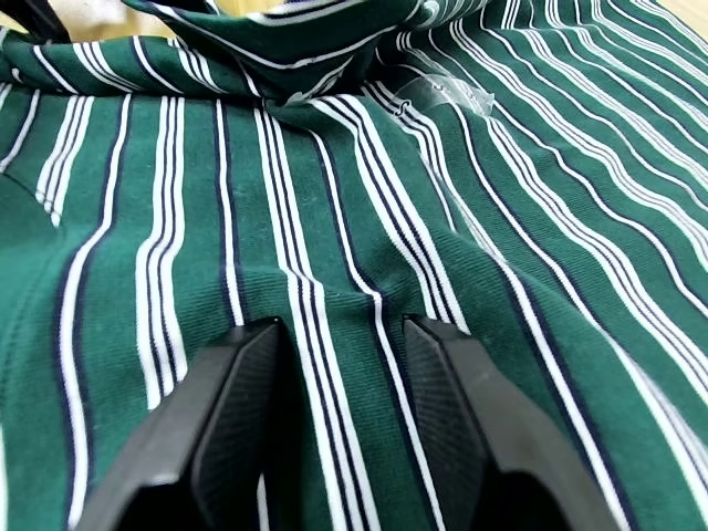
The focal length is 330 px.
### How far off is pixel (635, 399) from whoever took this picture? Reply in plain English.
In this image, the depth of pixel (635, 399) is roughly 8.4 centimeters.

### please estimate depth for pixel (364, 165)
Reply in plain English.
From the lens, pixel (364, 165) is about 12.8 centimeters away.

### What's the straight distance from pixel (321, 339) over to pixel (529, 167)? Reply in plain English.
The distance of pixel (321, 339) from pixel (529, 167) is about 12.4 centimeters.

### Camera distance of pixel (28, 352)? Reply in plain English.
Seen from the camera, pixel (28, 352) lies at a depth of 8.2 centimeters.

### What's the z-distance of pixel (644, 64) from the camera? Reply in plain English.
The camera sees pixel (644, 64) at a depth of 20.3 centimeters.

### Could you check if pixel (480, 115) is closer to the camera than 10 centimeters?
No

